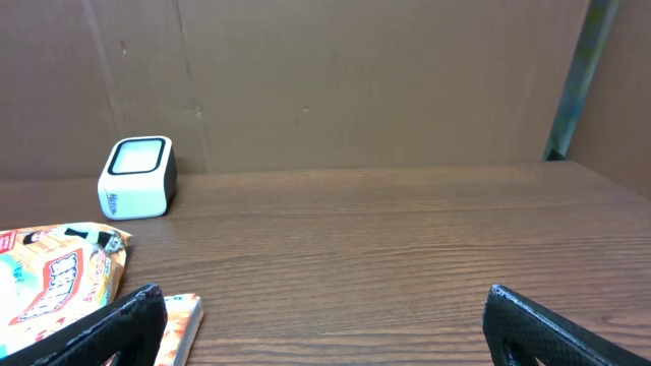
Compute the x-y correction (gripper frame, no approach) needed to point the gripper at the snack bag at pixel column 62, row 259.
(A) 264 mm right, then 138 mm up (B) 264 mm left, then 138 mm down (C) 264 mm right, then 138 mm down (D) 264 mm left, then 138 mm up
B

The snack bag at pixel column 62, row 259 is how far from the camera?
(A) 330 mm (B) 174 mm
A

